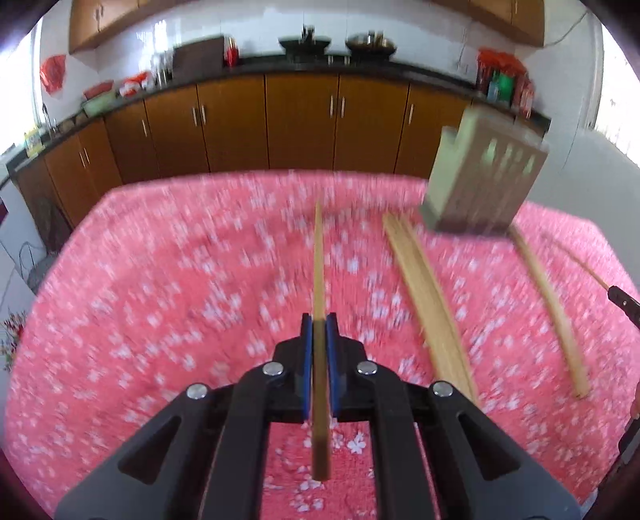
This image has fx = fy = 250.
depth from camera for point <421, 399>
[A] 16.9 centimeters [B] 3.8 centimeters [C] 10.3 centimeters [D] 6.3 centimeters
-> [D] 6.3 centimeters
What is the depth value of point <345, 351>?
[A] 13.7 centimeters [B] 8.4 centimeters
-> [B] 8.4 centimeters
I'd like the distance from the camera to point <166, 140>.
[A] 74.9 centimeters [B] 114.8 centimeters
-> [B] 114.8 centimeters
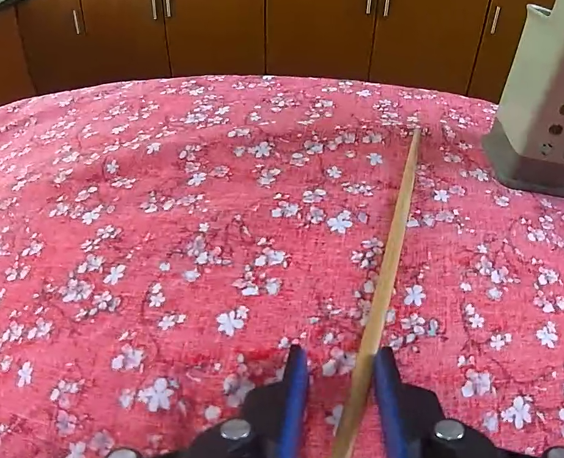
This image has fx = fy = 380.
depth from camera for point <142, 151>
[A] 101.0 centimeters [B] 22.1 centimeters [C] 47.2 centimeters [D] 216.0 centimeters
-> [B] 22.1 centimeters
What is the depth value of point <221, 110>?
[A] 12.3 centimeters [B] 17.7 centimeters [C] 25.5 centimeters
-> [C] 25.5 centimeters
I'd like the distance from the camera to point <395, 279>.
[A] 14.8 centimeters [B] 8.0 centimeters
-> [A] 14.8 centimeters
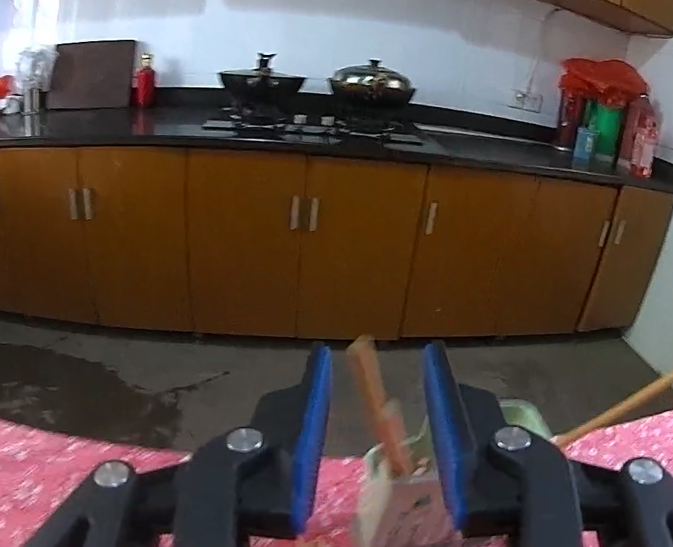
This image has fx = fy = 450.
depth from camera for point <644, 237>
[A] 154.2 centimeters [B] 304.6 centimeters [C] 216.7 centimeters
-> [A] 154.2 centimeters
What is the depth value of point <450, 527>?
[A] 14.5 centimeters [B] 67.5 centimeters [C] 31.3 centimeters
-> [C] 31.3 centimeters
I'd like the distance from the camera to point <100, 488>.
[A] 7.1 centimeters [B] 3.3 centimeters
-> [A] 7.1 centimeters
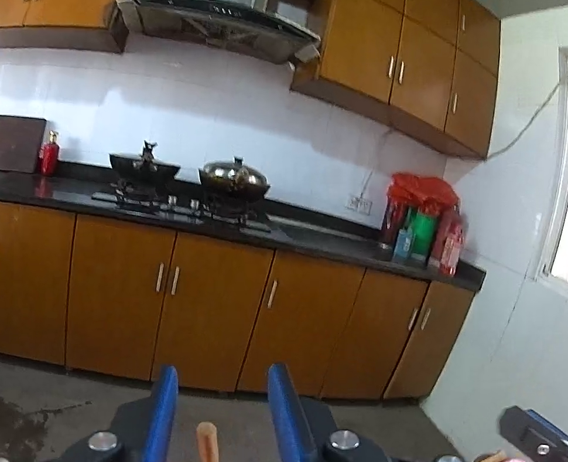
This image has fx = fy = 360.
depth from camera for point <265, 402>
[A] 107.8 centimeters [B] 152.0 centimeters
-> [B] 152.0 centimeters
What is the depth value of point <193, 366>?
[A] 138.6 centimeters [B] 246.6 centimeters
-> [A] 138.6 centimeters
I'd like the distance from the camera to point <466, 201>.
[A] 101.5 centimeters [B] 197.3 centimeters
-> [B] 197.3 centimeters
